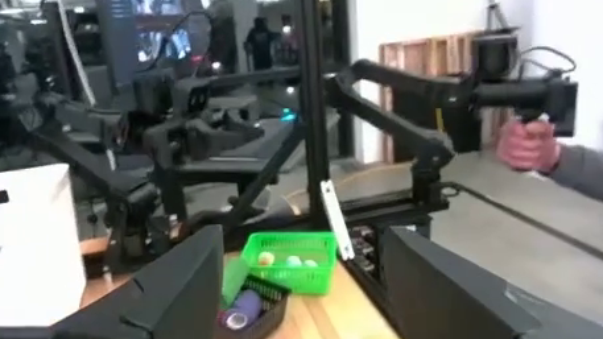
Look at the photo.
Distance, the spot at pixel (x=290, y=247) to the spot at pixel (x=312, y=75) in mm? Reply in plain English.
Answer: Somewhere around 288 mm.
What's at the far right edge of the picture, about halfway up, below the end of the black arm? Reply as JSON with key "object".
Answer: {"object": "a person's hand"}
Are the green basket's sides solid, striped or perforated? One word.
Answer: Perforated
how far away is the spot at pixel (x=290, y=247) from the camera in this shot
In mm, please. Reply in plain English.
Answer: The camera is 732 mm from the spot at pixel (x=290, y=247).
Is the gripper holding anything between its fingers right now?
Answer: No, there's nothing gripped between the fingers.
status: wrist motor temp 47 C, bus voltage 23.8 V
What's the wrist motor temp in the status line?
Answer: The wrist motor temp is 47 C.
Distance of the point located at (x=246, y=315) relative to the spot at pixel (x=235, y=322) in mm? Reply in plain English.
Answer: They're about 17 mm apart.
